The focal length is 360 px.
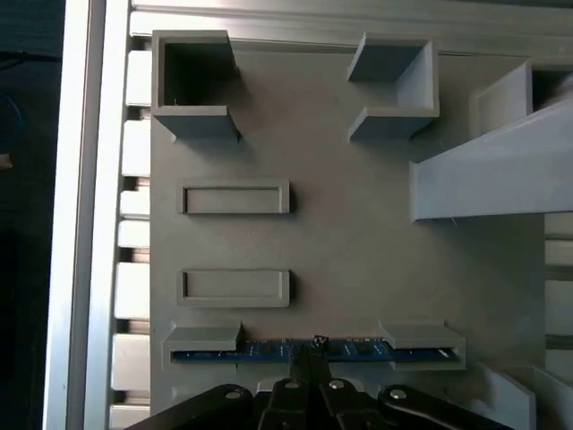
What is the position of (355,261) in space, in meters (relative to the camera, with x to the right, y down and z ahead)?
(0.038, 0.022, 0.192)

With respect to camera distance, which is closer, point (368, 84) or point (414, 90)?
point (414, 90)

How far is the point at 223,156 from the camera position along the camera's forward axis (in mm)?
191

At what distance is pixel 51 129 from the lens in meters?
1.01

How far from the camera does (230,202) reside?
0.18 metres

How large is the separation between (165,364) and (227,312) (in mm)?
40

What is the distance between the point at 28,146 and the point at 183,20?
1062 mm

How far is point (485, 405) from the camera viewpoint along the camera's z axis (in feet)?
0.61

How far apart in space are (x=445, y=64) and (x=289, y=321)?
166mm

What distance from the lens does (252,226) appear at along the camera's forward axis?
0.626ft

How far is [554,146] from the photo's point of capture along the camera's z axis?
0.310ft

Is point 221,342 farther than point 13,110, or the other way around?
point 13,110

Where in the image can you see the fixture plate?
(341, 242)

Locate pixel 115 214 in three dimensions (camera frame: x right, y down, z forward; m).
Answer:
(-0.094, -0.003, 0.197)

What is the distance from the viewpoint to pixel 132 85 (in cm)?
19.7

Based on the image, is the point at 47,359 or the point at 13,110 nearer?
the point at 47,359

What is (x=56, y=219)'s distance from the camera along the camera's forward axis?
0.20 meters

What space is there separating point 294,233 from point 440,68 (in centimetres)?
12.2
